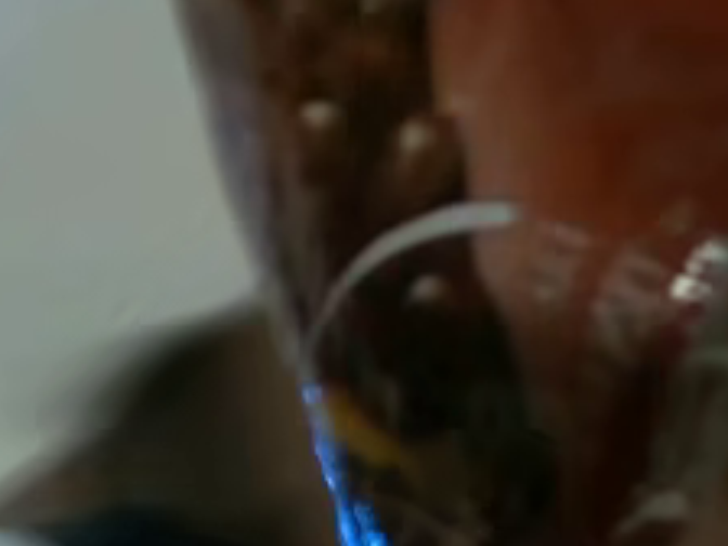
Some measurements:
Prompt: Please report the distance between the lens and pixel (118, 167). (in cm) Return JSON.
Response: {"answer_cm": 27.4}

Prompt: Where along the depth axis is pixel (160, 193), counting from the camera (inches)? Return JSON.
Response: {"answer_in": 11.3}

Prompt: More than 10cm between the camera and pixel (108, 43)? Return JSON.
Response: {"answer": true}

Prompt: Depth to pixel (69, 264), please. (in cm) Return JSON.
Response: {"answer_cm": 30.5}

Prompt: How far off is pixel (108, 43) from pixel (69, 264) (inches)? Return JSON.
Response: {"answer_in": 3.5}

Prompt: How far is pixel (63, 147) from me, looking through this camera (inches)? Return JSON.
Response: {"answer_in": 10.2}

